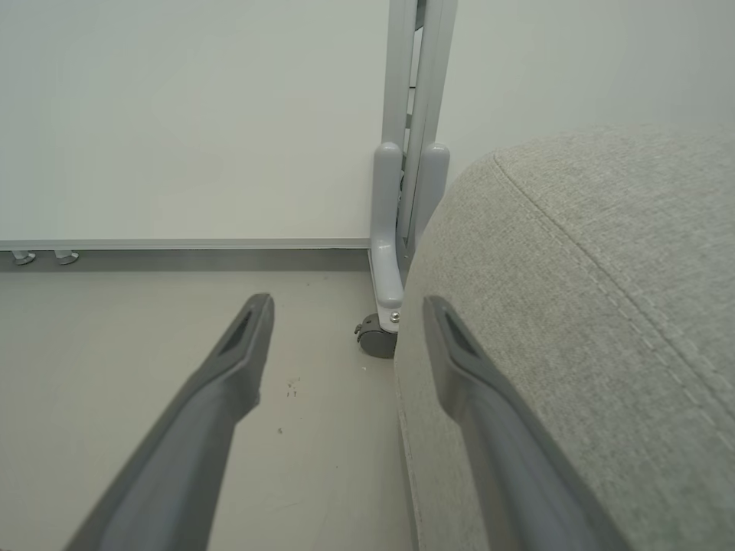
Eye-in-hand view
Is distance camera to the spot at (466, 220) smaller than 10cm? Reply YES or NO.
NO
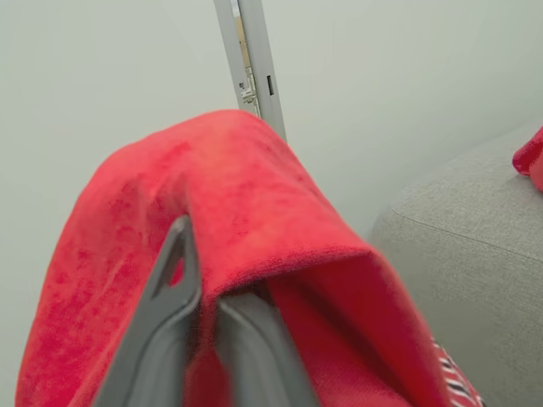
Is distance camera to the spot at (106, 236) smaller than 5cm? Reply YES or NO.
NO
